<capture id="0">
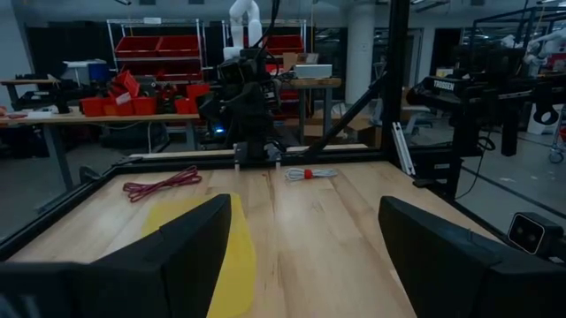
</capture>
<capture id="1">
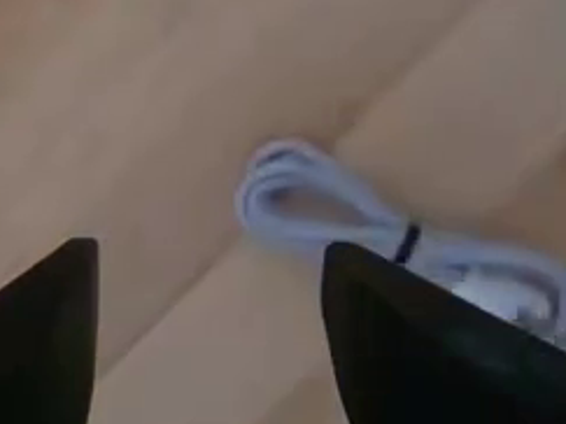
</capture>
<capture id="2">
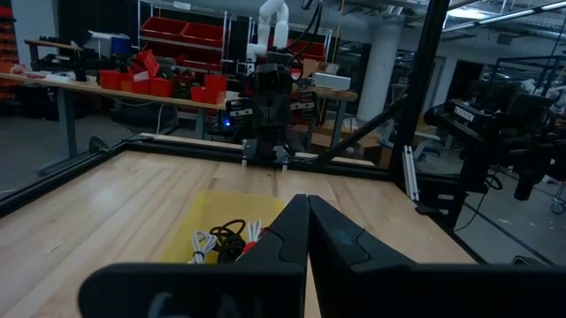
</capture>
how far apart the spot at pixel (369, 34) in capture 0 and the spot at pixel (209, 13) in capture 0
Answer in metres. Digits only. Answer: 2.49
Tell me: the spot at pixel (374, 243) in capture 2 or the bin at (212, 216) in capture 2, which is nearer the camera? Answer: spot at pixel (374, 243) in capture 2
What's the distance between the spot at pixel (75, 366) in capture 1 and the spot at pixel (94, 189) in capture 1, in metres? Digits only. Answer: 0.17
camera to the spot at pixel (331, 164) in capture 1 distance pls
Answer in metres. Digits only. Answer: 0.23
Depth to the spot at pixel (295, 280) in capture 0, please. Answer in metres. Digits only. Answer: 0.35
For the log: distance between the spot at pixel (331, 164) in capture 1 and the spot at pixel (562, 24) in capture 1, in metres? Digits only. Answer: 0.07
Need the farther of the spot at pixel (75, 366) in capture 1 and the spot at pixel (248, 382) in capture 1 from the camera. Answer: spot at pixel (248, 382) in capture 1
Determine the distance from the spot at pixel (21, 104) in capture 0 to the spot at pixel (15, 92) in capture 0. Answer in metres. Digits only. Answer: 1.29
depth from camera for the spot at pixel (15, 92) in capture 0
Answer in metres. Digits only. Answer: 3.30
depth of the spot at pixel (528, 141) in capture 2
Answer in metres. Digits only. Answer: 0.64
